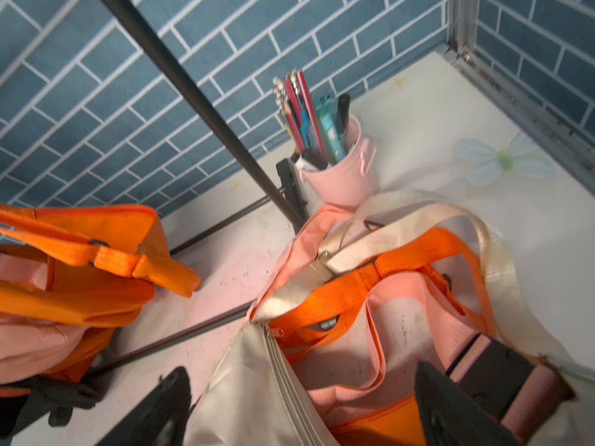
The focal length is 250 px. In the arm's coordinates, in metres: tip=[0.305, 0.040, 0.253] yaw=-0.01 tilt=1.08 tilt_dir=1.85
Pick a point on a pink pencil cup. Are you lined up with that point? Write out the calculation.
Pink pencil cup: at (345, 183)
Where the gripper would land if it went straight down: (396, 387)
Error right in the image ≈ -0.013 m
Error up in the image ≈ 0.217 m
Image right, in the arm's axes = (cos(yaw), sin(yaw)) = (cos(-0.01), sin(-0.01)) = (1.000, -0.010)
Image up, in the arm's axes = (-sin(yaw), cos(yaw)) = (0.010, 1.000)
Move = error right × image right + error up × image up = -0.013 × (1.000, -0.010) + 0.217 × (0.010, 1.000) = (-0.011, 0.217) m
Target = tip + move = (0.305, 0.040) + (-0.011, 0.217) = (0.294, 0.257) m
Length of the move = √((-0.011)² + 0.217²) = 0.217 m
Lined up (within 0.02 m)? 0.217 ≥ 0.02, so no
